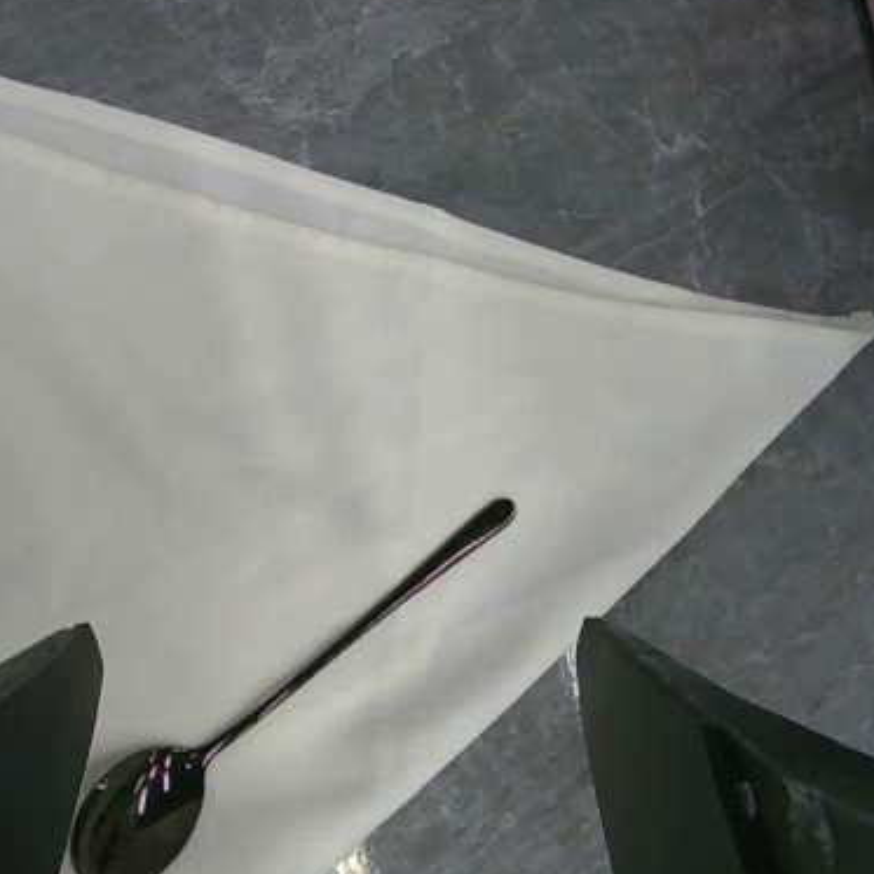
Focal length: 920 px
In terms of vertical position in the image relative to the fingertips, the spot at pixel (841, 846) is further down.
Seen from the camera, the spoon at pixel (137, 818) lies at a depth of 29.7cm.
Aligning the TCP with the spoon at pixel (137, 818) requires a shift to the left.
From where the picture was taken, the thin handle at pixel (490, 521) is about 37.0cm away.
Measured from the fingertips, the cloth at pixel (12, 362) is 20.4cm away.
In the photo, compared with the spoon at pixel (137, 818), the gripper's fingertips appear higher.
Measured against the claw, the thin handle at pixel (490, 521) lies right.
